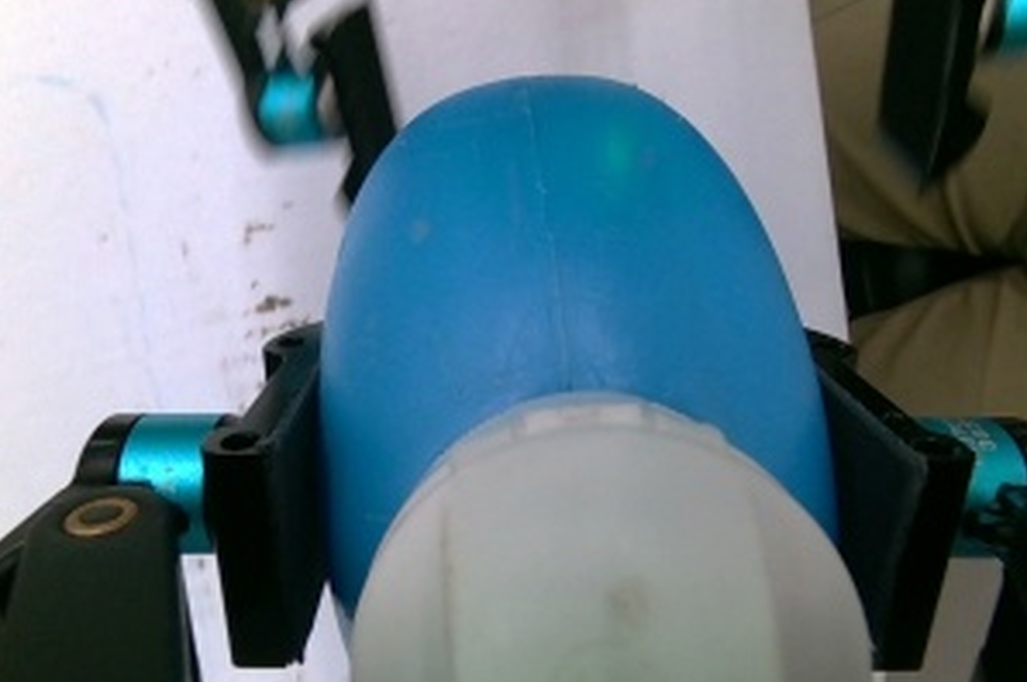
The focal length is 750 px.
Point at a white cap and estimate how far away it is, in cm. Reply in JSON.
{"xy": [611, 628], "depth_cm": 5.4}
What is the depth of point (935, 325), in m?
0.453
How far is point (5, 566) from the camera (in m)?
0.071
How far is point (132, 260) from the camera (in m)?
0.331
